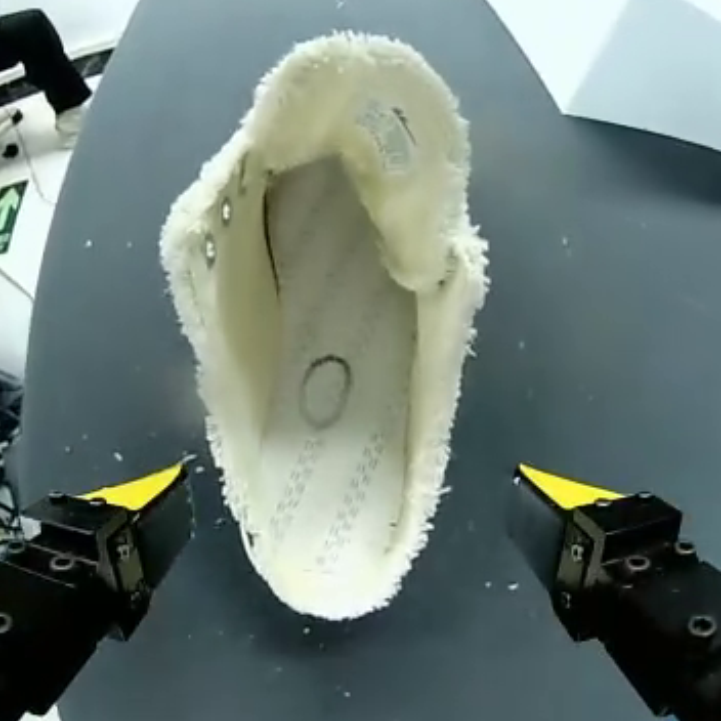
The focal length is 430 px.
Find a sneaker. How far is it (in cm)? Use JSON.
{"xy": [334, 310], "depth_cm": 20.3}
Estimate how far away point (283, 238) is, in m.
0.214
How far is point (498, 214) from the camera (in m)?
0.244
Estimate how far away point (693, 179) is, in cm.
28.8
